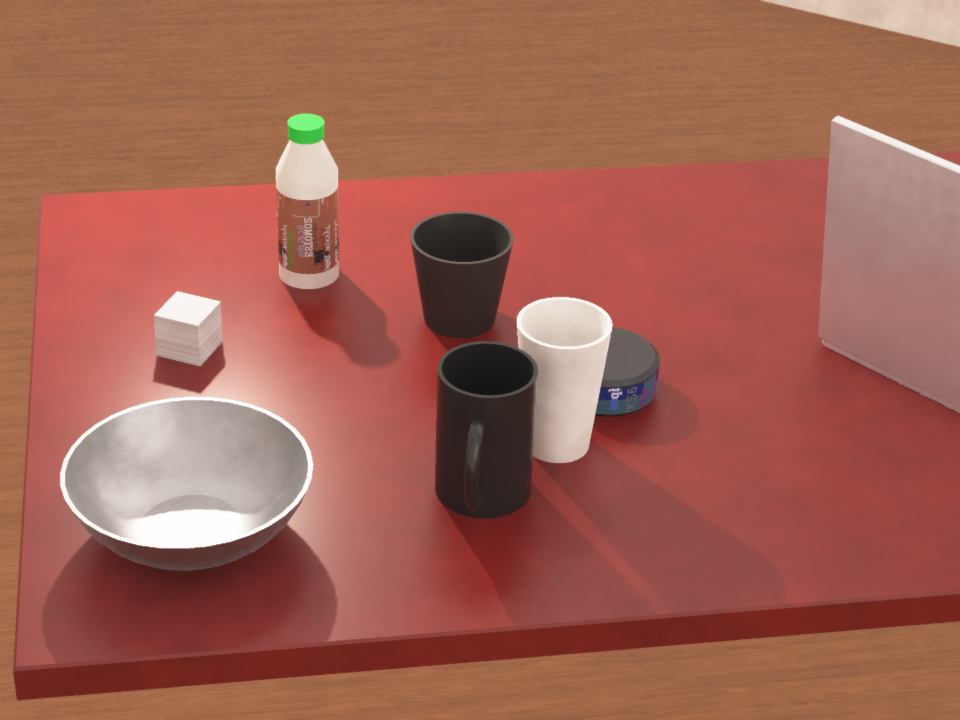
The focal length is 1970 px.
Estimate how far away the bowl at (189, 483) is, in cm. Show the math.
True size ≈ 17.3 cm
Edges: (63, 494), (311, 473)
Apparent size = √((311 − 63)² + (494 − 473)²) = 249 px
Distance from the camera = focal length × true size / apparent size = 1970 × 17.3 / 249 = 136.9 cm
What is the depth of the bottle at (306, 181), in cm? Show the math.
True size ≈ 15.3 cm
Edges: (305, 114), (309, 288)
Apparent size = √((309 − 305)² + (288 − 114)²) = 174 px
Distance from the camera = focal length × true size / apparent size = 1970 × 15.3 / 174 = 173.2 cm
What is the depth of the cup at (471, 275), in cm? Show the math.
True size ≈ 7.3 cm
Edges: (416, 275), (505, 275)
Apparent size = 505 − 416 = 89 px
Distance from the camera = focal length × true size / apparent size = 1970 × 7.3 / 89 = 161.6 cm
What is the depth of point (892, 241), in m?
1.533
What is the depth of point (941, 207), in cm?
147.9
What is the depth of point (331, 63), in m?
3.872
